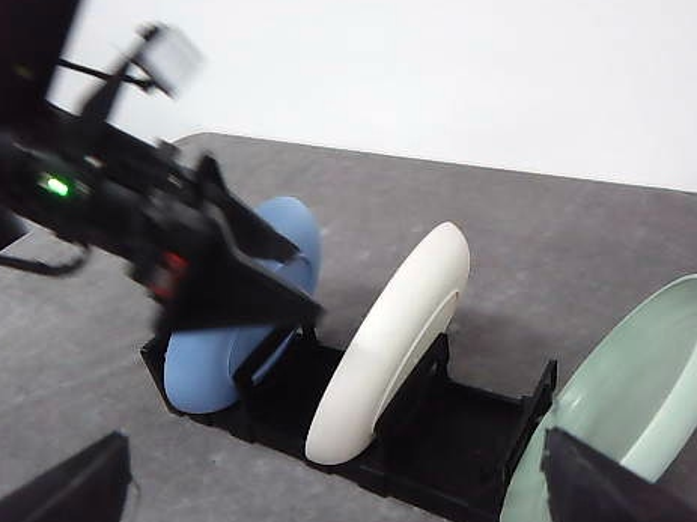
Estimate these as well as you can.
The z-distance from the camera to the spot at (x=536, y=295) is 664 millimetres.
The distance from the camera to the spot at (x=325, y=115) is 985 millimetres.
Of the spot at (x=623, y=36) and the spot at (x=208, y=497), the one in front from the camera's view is the spot at (x=208, y=497).
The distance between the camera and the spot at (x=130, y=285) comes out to 813 millimetres.
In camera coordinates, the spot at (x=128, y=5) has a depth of 1068 millimetres.
